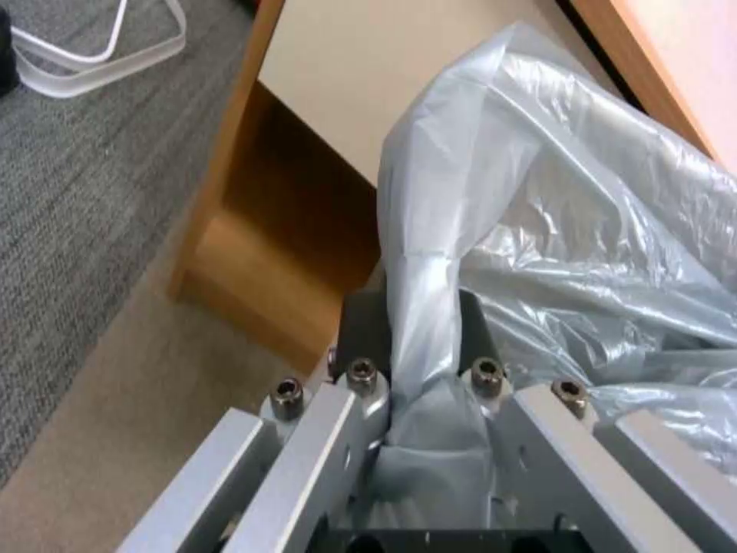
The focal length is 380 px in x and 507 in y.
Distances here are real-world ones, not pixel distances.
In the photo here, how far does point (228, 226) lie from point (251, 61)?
0.720ft

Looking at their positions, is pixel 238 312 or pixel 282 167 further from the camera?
pixel 282 167

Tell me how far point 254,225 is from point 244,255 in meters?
0.04

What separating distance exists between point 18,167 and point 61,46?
15.2 centimetres

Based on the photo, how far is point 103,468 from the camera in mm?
351

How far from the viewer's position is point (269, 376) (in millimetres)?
482

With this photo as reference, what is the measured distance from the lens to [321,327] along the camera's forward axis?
47.2 cm

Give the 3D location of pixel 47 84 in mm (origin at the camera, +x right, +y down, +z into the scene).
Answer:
(-383, -169, 442)

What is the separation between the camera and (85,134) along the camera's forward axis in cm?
45.6

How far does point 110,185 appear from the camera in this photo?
45.2 cm

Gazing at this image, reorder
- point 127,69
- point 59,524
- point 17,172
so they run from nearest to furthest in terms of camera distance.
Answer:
point 59,524 → point 17,172 → point 127,69

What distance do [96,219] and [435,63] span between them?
1.348 ft

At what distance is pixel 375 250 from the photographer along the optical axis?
588 mm

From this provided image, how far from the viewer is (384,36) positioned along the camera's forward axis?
0.745ft

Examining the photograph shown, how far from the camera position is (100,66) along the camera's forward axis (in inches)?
19.20

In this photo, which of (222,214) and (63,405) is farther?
(222,214)

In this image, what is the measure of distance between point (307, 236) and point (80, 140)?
11.18 inches

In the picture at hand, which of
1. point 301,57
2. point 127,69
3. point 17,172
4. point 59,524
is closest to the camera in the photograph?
point 301,57

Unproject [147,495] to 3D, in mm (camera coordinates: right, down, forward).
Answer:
(-218, 161, 363)

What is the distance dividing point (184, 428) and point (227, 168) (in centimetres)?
21.4

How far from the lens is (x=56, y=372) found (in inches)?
14.12

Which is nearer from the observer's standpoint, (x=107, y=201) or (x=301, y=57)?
(x=301, y=57)

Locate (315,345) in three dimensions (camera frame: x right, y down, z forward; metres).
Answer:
(-0.066, 0.064, 0.459)
